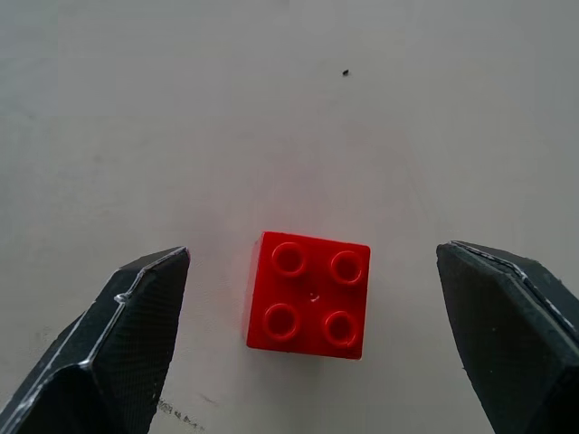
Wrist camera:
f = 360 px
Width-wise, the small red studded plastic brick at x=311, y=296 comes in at 3.4cm.
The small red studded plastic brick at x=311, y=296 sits 10.4cm from the camera.
